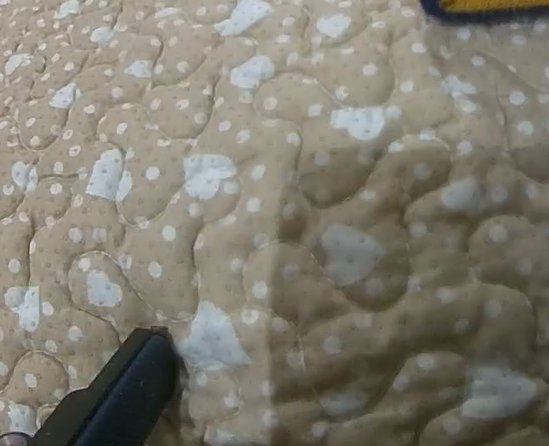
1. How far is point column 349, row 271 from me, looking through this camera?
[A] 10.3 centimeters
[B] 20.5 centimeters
A
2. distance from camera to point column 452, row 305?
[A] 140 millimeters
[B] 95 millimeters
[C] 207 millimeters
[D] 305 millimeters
B
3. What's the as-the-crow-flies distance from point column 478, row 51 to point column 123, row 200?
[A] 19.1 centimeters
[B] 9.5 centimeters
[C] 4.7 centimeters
B
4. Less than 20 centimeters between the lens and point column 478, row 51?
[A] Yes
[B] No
A
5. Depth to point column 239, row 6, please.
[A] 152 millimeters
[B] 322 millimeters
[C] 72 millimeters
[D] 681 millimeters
A
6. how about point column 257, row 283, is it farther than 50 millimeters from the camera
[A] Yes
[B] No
A
